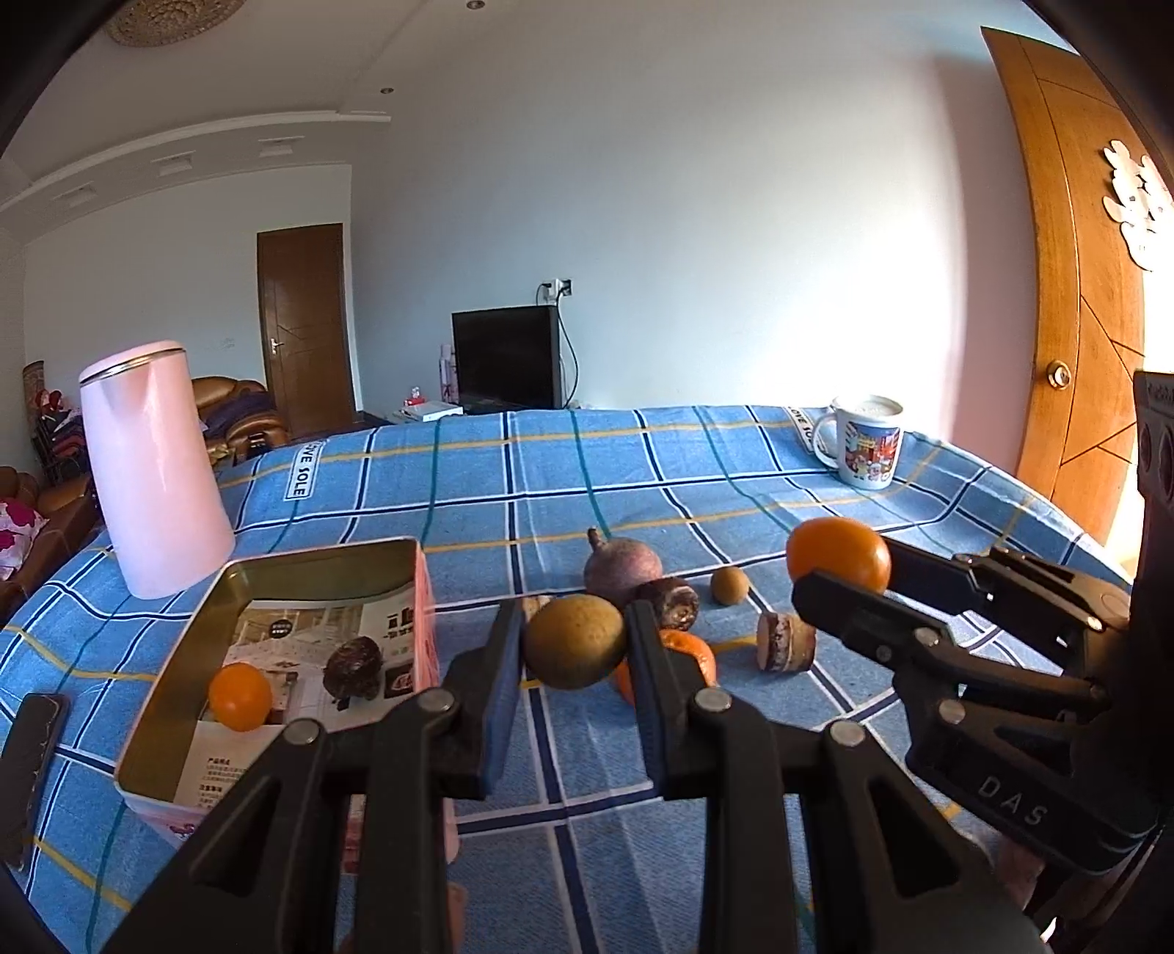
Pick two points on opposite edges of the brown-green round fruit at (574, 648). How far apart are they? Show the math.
Actual span ~ 2.4 cm
Opposite edges: (565, 597), (582, 688)
Span in pixels = sqrt((582 - 565)**2 + (688 - 597)**2) = 93 px
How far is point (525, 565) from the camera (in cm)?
32.9
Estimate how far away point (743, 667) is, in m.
0.226
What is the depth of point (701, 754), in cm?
6.8
